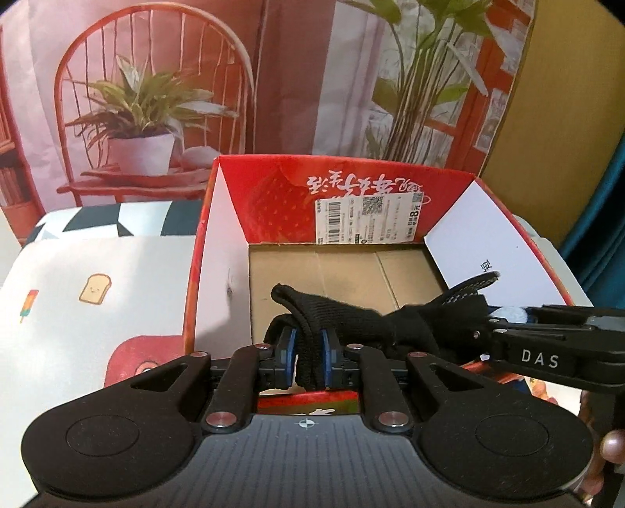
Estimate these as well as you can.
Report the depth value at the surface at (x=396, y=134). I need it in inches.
19.6in.

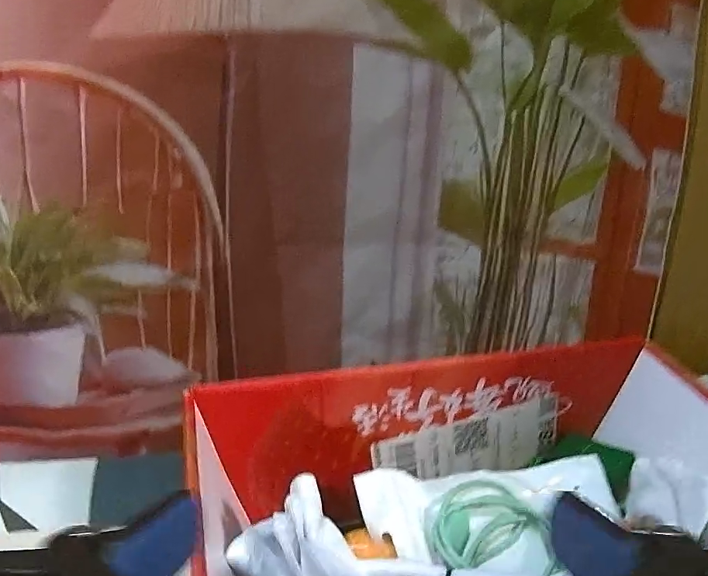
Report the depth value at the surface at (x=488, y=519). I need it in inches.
11.3in.

